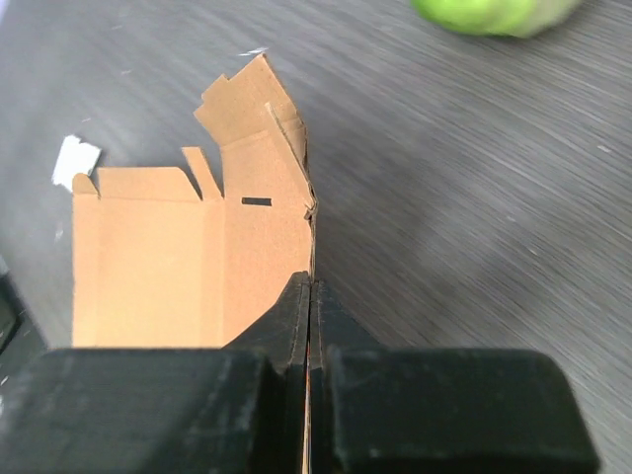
- viewer distance to the paper box at column 168, row 257: 318 mm
- viewer distance to the spot at column 212, row 227: 302 mm
- viewer distance to the spot at column 426, row 267: 240 mm
- viewer distance to the spot at column 53, row 20: 454 mm
- viewer distance to the spot at column 280, row 312: 102 mm
- viewer distance to the spot at column 176, row 79: 353 mm
- the spot at column 20, row 97 distance from viewpoint: 477 mm
- the spot at column 197, row 212 range from camera: 309 mm
